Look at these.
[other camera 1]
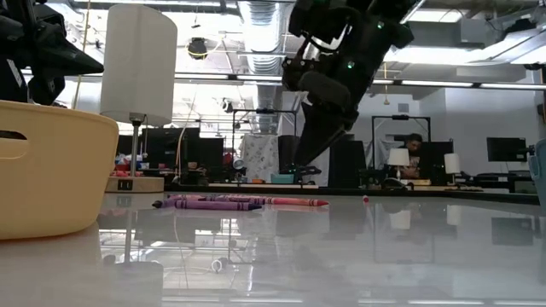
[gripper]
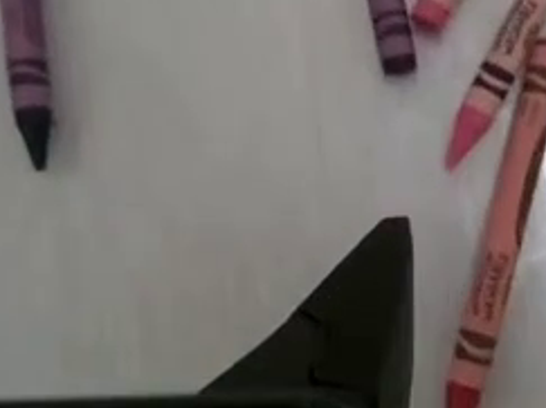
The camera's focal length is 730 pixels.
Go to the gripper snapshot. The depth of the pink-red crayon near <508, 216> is 15.4 centimeters.
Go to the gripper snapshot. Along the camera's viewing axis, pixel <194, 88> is 17.6 centimeters out.
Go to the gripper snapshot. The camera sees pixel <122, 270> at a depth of 17.3 centimeters.
